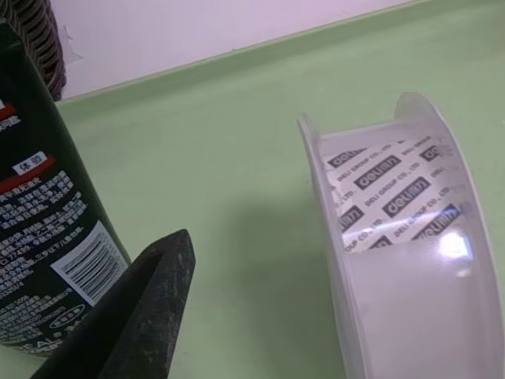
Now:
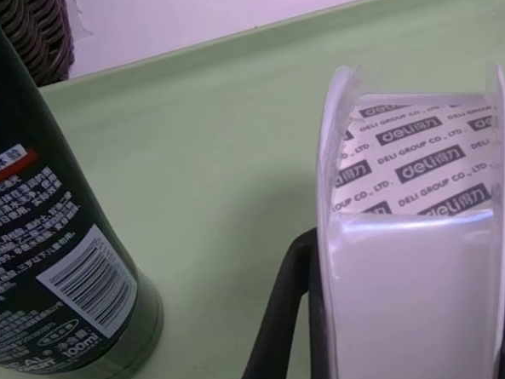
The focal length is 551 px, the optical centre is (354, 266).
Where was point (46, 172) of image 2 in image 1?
[61, 175]
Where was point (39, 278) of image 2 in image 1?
[53, 266]
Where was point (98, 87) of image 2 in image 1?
[91, 105]
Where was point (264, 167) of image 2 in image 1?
[243, 174]
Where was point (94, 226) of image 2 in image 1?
[98, 222]
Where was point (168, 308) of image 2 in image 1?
hidden
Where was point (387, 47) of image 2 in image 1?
[351, 66]
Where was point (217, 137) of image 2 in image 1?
[200, 149]
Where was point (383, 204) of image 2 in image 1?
moved
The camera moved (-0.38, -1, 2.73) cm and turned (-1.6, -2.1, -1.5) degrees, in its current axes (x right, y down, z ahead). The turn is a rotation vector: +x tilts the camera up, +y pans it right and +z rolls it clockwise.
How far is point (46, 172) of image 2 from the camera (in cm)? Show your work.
Same point in image 1: (61, 175)
Lens distortion: small
With the camera's turn undone = (61, 175) rotated by (1.6, 2.1, 1.5) degrees = (88, 154)
Shift in x = 88 − 46 = 42 px
Pixels from centre = 88 − 354 = -266 px
Depth = (focal length × move right − pixels from centre × move ahead) ÷ shift = (551 × (-0.38) − (-266) × 2.73) ÷ 42 = (-209.38 − (-726.18)) ÷ 42 = 516.8 ÷ 42 = 12.3 cm
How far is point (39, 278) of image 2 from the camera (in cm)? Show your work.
Same point in image 1: (53, 266)
Lens distortion: small
With the camera's turn undone = (53, 266) rotated by (1.6, 2.1, 1.5) degrees = (79, 243)
Shift in x = 79 − 39 = 40 px
Pixels from centre = 79 − 354 = -275 px
Depth = (focal length × move right − pixels from centre × move ahead) ÷ shift = (551 × (-0.38) − (-275) × 2.73) ÷ 40 = (-209.38 − (-750.75)) ÷ 40 = 541.37 ÷ 40 = 13.5 cm
